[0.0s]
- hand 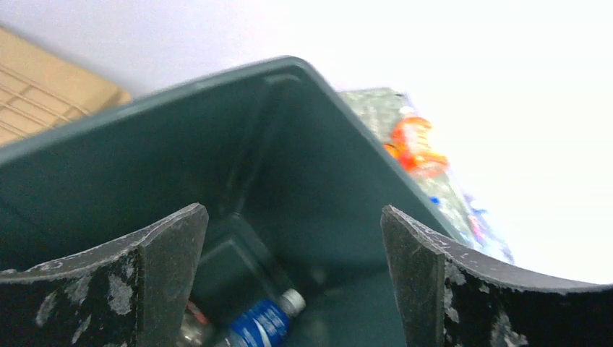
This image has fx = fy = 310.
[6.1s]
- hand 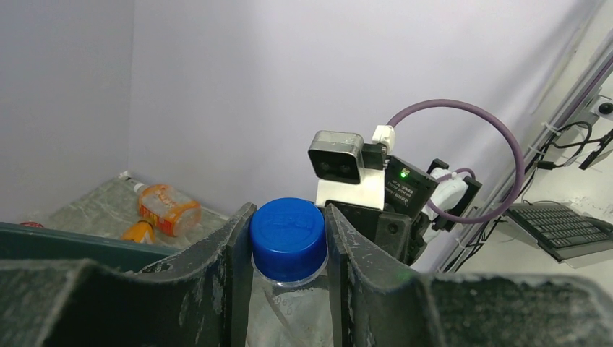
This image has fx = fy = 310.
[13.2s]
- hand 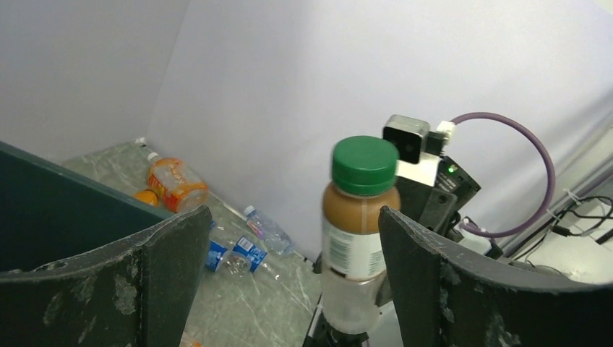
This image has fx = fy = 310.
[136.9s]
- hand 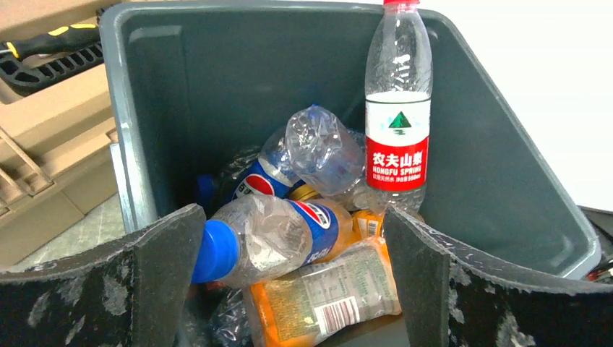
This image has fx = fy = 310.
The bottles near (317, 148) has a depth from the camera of 28.3 centimeters.
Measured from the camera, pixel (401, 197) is 32.0 centimeters away.
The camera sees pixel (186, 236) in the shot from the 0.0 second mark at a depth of 12.5 centimeters.
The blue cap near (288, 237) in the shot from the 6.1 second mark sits 12.4 centimeters from the camera.
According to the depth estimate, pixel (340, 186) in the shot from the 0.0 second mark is 35.1 centimeters from the camera.
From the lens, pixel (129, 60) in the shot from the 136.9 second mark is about 19.3 centimeters away.
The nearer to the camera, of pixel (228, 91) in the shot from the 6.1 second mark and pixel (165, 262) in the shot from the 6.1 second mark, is pixel (165, 262) in the shot from the 6.1 second mark.
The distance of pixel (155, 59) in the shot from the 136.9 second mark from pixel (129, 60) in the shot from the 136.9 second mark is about 3.8 centimeters.
